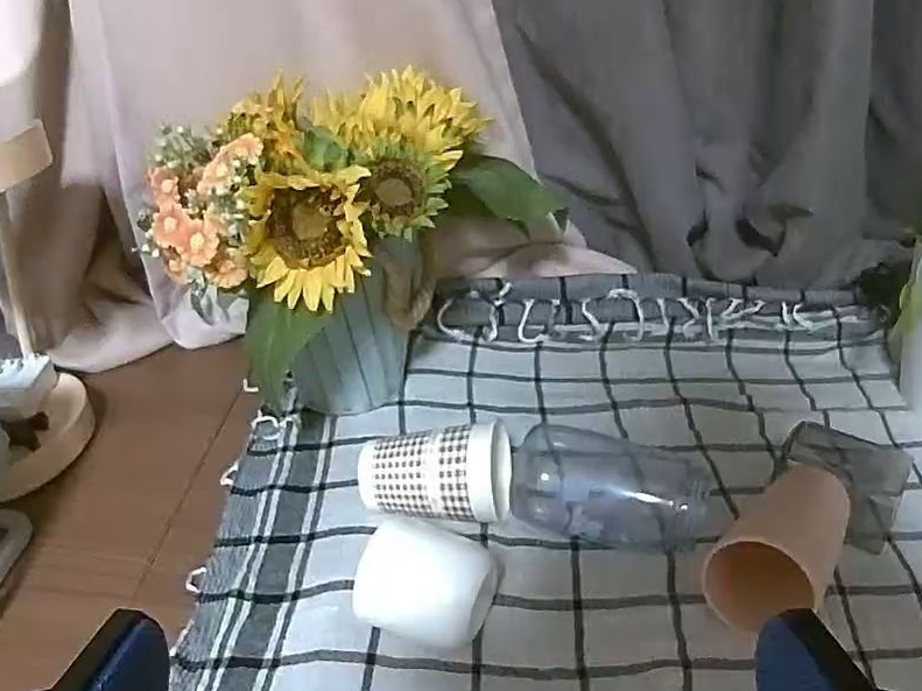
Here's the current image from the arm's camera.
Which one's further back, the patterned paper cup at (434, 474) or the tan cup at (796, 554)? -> The patterned paper cup
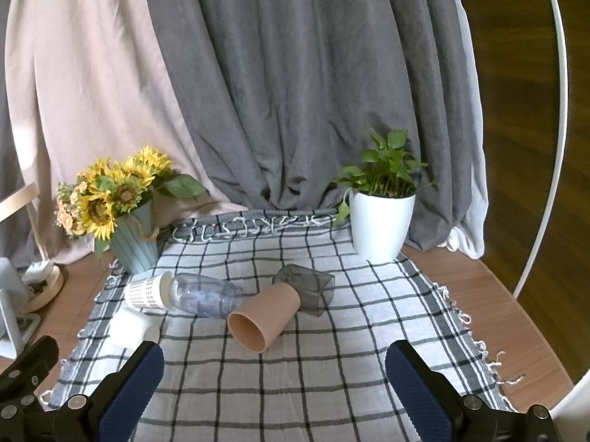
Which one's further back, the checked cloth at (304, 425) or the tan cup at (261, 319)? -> The tan cup
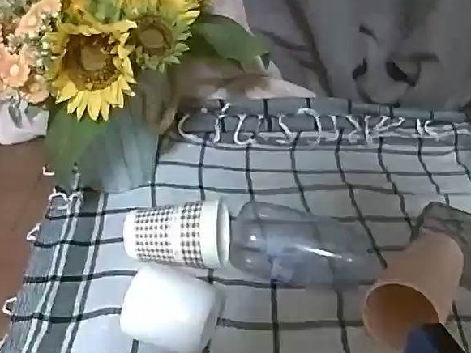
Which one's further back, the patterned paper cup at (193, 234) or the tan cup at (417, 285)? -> The patterned paper cup
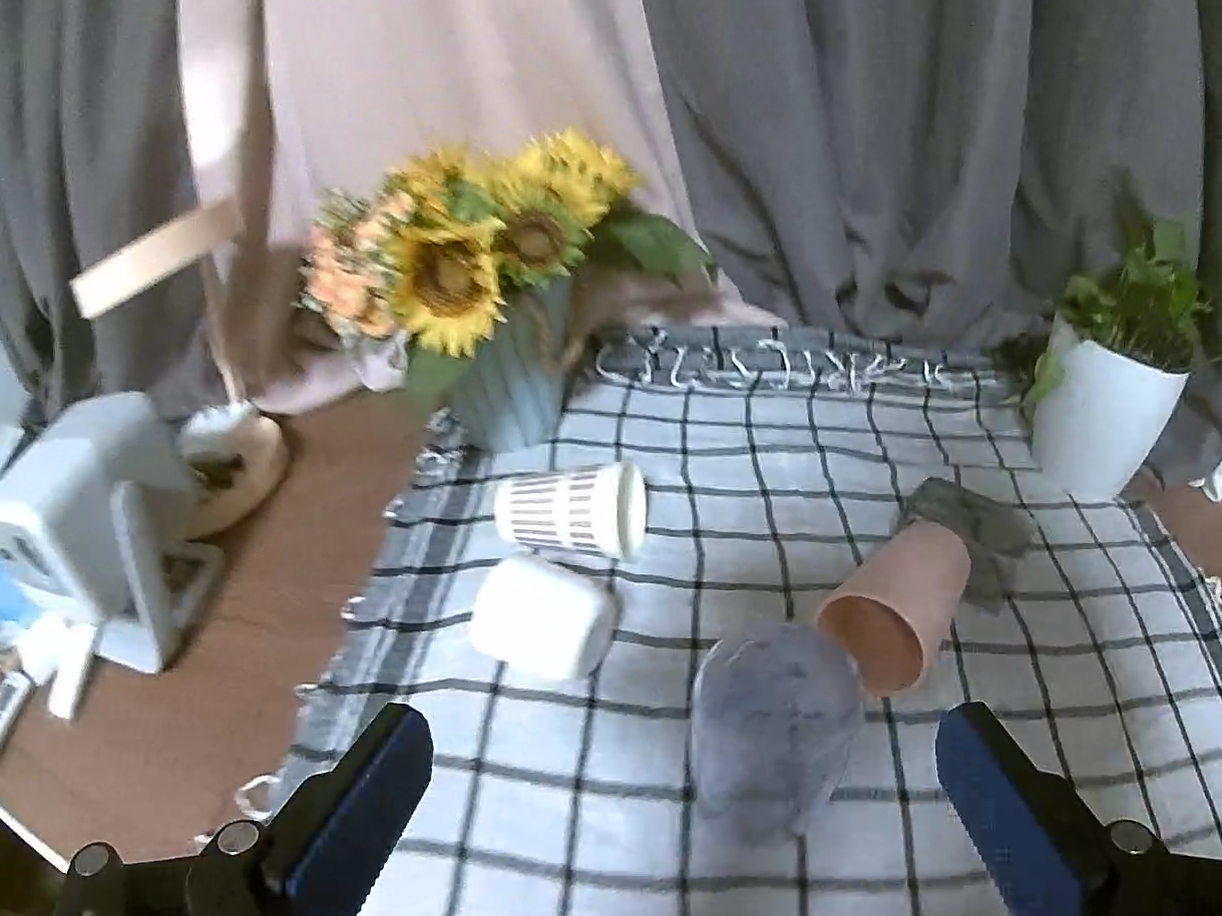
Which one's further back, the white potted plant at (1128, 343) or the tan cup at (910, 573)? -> The white potted plant
